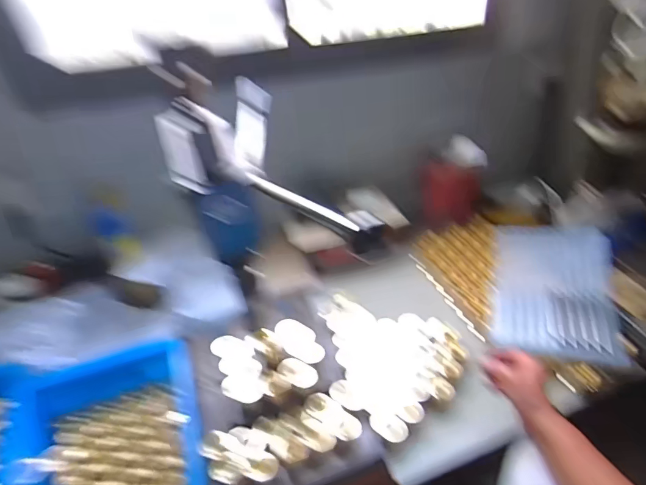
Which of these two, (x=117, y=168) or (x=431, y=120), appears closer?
(x=117, y=168)

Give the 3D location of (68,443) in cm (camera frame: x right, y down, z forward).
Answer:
(-39.5, 31.8, 67.4)

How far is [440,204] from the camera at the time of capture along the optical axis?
1083 millimetres

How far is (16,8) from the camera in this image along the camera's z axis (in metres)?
0.772

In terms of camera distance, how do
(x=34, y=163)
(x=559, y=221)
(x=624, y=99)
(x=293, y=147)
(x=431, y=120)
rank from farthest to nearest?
(x=293, y=147) > (x=431, y=120) > (x=559, y=221) > (x=34, y=163) > (x=624, y=99)

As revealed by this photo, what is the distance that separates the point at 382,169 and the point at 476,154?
0.342 m

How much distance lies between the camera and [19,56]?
798 millimetres

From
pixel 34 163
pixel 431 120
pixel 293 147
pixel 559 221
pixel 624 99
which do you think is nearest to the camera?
pixel 624 99

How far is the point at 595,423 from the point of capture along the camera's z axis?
756 millimetres

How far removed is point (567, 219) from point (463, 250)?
26.0cm

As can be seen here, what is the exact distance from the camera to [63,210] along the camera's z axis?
0.898 m

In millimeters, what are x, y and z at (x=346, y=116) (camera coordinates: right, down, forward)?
(82, -376, 1309)

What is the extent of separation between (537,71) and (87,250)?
3.481 feet

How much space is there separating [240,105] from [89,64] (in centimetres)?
38.0

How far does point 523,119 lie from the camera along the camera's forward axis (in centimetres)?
101.8

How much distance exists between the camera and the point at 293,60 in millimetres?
1331

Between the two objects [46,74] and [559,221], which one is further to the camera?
[559,221]

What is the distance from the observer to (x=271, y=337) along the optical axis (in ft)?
2.294

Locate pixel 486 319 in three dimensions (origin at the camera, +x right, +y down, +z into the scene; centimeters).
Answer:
(32.6, 15.4, 78.5)

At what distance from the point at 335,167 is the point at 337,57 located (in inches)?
12.29

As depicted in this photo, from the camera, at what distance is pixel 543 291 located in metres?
0.775

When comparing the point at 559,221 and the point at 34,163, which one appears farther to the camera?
the point at 559,221

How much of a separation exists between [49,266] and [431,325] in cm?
79.2
